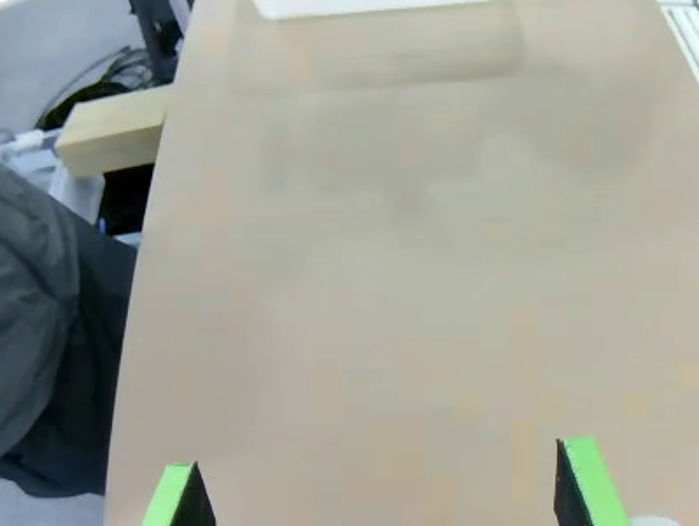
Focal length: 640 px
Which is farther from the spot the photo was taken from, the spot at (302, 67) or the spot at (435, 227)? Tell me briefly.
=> That would be the spot at (302, 67).
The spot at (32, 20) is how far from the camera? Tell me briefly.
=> I'd estimate 245.4 cm.
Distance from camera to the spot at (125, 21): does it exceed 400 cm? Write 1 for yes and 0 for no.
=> 0
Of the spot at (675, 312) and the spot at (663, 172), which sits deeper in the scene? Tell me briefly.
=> The spot at (663, 172) is the more distant one.
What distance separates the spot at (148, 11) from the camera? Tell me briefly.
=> I'd say 178.1 cm.
